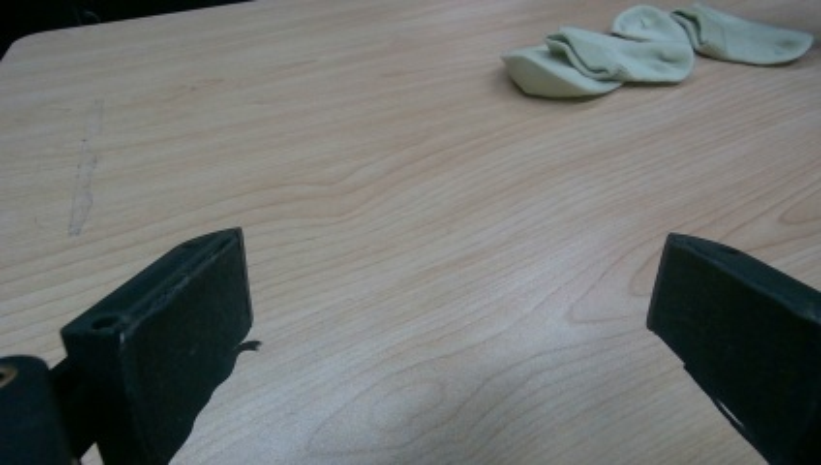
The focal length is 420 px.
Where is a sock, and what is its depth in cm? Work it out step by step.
Position in the image: (614, 59)
Edge pixels: (549, 48), (693, 69)
Apparent span = sqrt((693 - 549)^2 + (69 - 48)^2) = 146 px
Actual span: about 9.5 cm
Depth = focal length * actual span / apparent span = 420 * 9.5 / 146 = 27.3 cm
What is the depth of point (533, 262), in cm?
17.2
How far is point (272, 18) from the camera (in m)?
0.428
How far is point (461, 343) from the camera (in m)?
0.146
